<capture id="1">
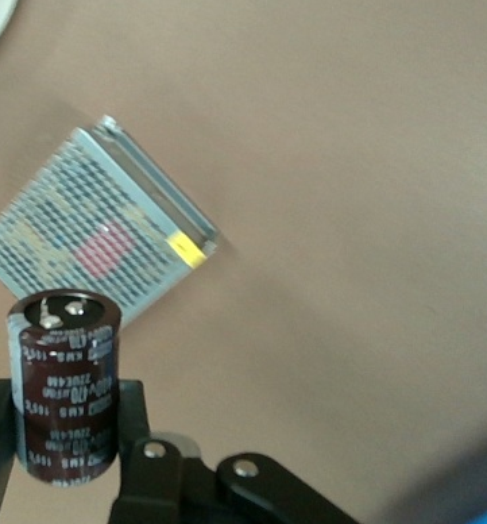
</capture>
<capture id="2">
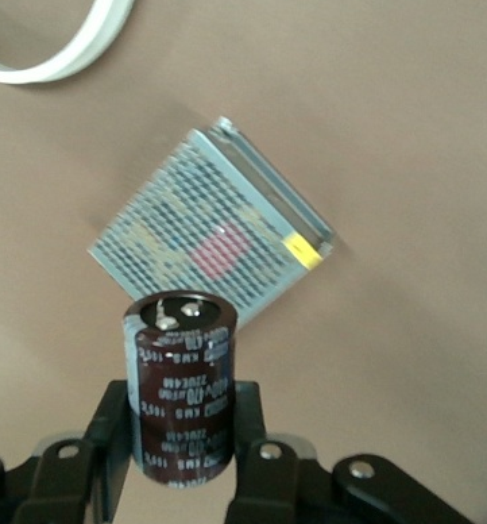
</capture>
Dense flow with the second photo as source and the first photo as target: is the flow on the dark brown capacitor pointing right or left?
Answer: Left
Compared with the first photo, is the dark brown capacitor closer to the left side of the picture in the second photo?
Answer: No
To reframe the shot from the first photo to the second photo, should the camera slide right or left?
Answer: Left
